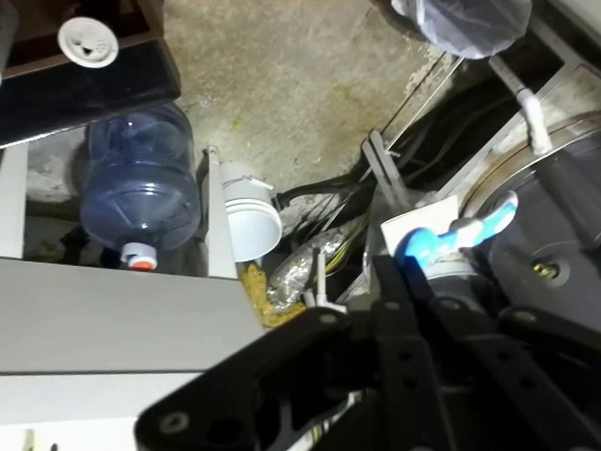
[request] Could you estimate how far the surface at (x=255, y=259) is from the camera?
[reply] 1.722 m
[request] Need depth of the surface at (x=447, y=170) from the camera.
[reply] 1.379 m
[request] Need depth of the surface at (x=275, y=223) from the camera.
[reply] 1.496 m
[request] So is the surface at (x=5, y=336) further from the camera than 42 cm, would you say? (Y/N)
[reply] Y
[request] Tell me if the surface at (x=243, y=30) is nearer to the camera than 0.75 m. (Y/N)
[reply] N
